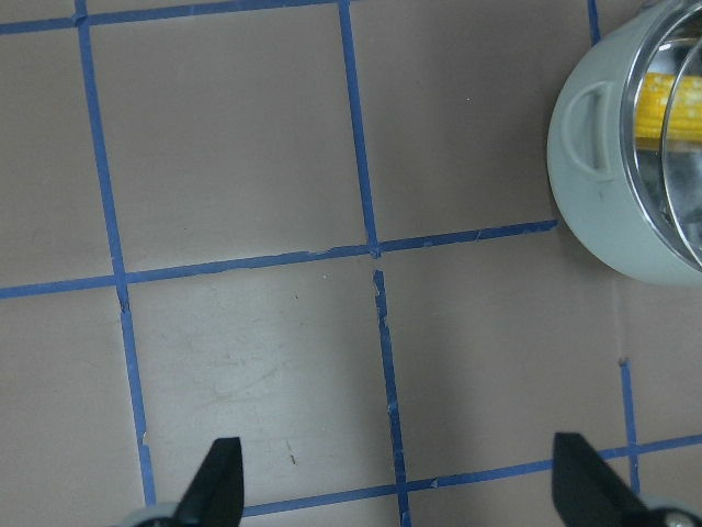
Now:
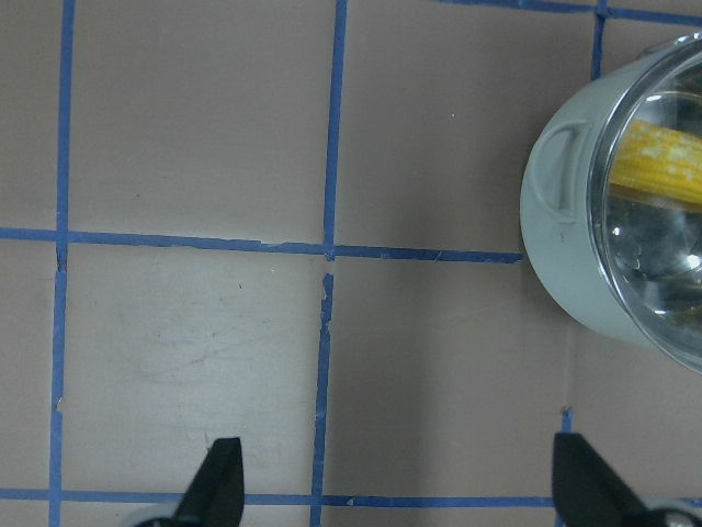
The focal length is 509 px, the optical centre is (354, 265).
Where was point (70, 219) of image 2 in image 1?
[125, 261]
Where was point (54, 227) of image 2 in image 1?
[111, 272]
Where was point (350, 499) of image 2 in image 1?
[433, 481]
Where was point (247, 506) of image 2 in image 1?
[338, 505]
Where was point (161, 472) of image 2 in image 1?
[252, 486]
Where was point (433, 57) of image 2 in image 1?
[441, 48]
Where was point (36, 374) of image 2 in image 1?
[118, 414]
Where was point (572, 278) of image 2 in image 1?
[615, 233]
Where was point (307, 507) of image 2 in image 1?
[394, 496]
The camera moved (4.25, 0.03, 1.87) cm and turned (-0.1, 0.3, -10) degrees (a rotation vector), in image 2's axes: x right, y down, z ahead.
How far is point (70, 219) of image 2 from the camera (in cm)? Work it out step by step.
In image 1: (125, 261)
Lens distortion: small
Without the rotation = (125, 261) rotated by (0.1, -0.3, 10) degrees = (126, 220)
Shift in x = 126 - 70 = 56 px
Pixels from centre = 126 - 354 = -228 px
Depth = (focal length · move right - pixels from centre · move ahead) / shift = (509 · 4.25 - (-228) · 1.87) / 56 = (2163.25 - (-426.36)) / 56 = 2589.61 / 56 = 46.2 cm
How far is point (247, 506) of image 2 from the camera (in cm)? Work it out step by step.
In image 1: (338, 505)
Lens distortion: small
Without the rotation = (338, 505) rotated by (0.1, -0.3, 10) degrees = (294, 497)
Shift in x = 294 - 247 = 47 px
Pixels from centre = 294 - 354 = -60 px
Depth = (focal length · move right - pixels from centre · move ahead) / shift = (509 · 4.25 - (-60) · 1.87) / 47 = (2163.25 - (-112.2)) / 47 = 2275.45 / 47 = 48.4 cm
